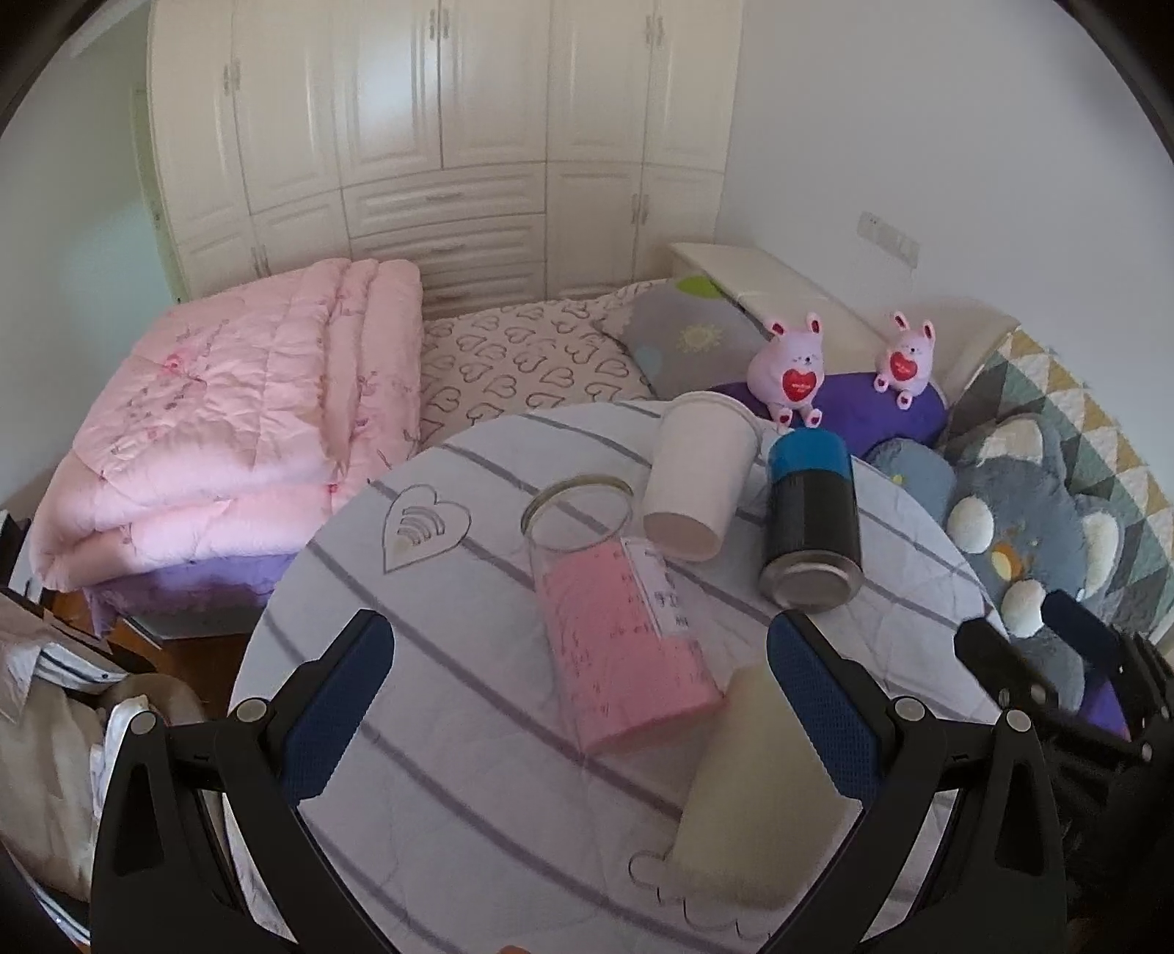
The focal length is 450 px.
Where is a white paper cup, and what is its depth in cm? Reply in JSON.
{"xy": [698, 478], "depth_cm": 25.0}
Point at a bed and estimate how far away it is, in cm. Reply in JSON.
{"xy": [514, 360], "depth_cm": 115.4}
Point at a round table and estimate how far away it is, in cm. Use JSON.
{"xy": [456, 734], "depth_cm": 19.1}
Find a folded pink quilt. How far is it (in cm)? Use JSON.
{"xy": [235, 426], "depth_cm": 58.6}
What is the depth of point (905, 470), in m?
0.60
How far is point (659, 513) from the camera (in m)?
0.24
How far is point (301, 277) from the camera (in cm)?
98.8
